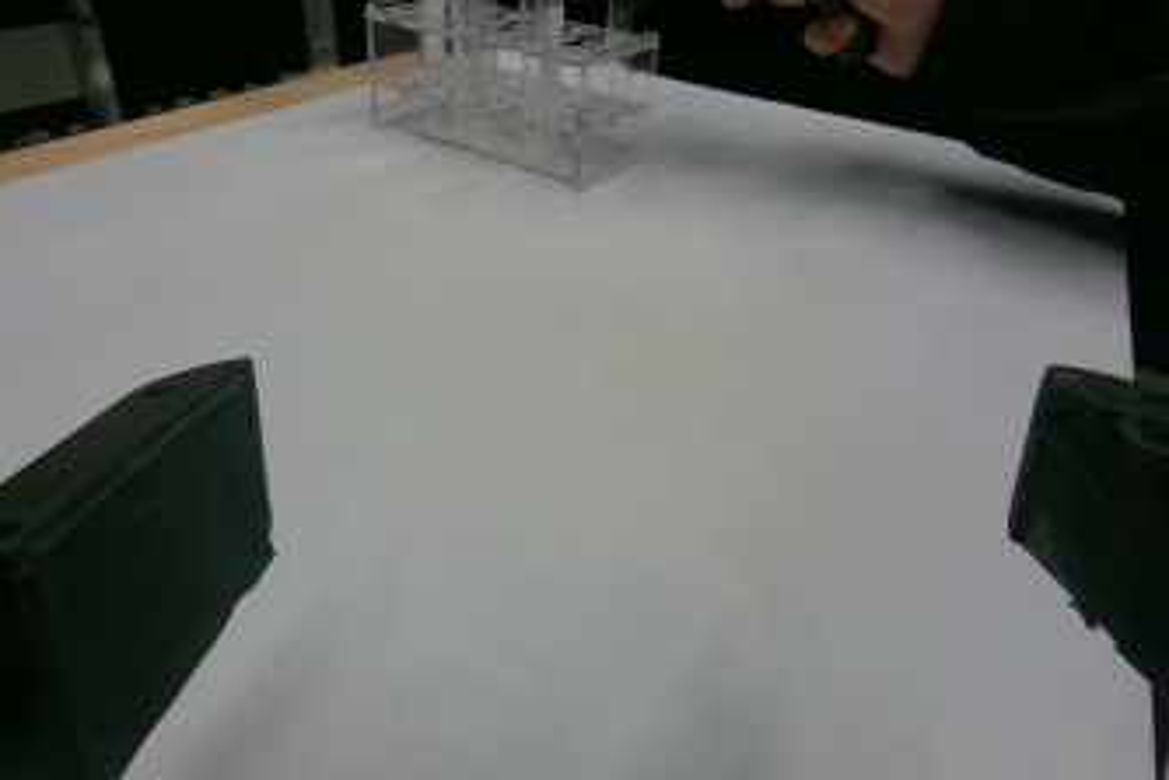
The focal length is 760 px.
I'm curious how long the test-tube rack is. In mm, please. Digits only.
169
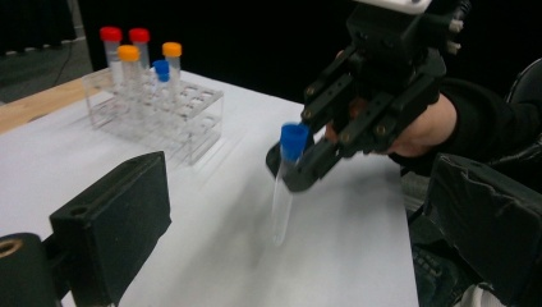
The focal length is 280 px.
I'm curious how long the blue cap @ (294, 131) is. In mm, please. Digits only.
23
